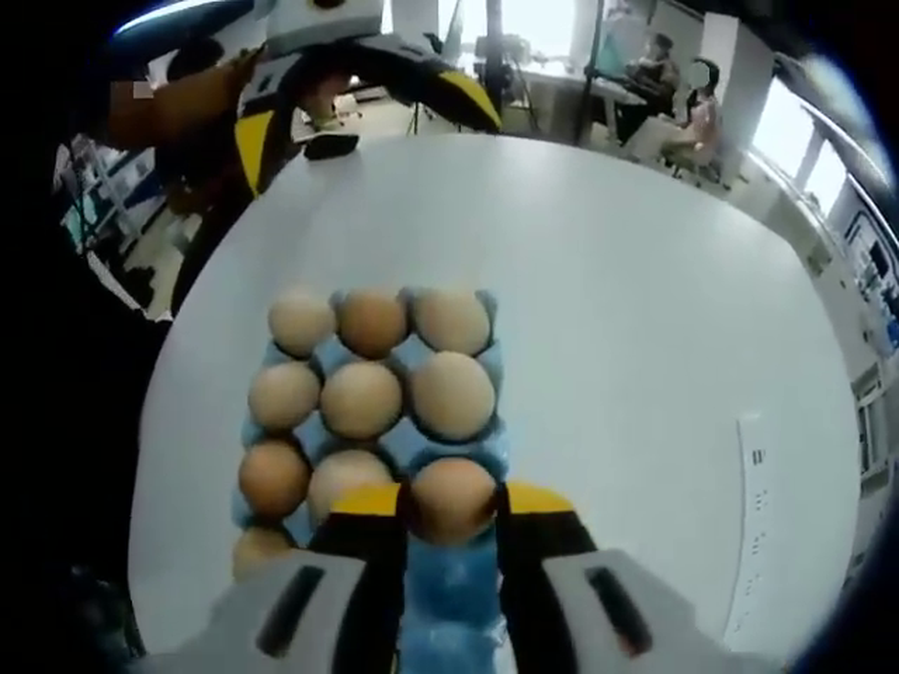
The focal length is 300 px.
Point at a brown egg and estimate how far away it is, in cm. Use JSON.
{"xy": [454, 396], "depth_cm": 13.0}
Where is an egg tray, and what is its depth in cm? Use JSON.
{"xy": [408, 448], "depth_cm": 12.8}
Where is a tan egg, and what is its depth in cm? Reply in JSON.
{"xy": [285, 389], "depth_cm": 13.1}
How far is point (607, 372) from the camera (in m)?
0.18
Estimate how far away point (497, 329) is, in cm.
20.1
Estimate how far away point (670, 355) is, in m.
0.19
